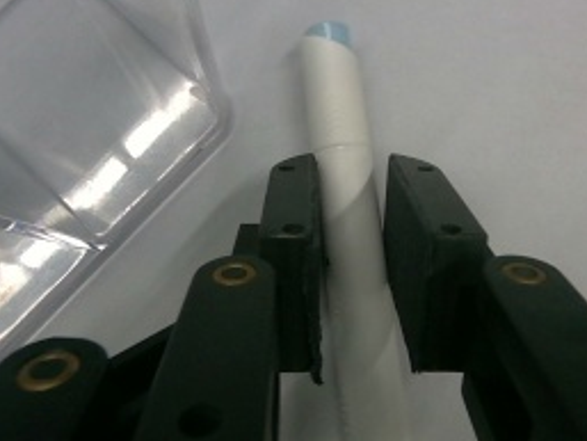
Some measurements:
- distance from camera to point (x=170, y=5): 121 mm
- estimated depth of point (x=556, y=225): 111 mm
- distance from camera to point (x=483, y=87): 117 mm
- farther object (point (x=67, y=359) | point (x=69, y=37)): Point (x=69, y=37)
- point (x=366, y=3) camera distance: 121 mm
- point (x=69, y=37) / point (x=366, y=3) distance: 72 mm
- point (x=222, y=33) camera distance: 119 mm
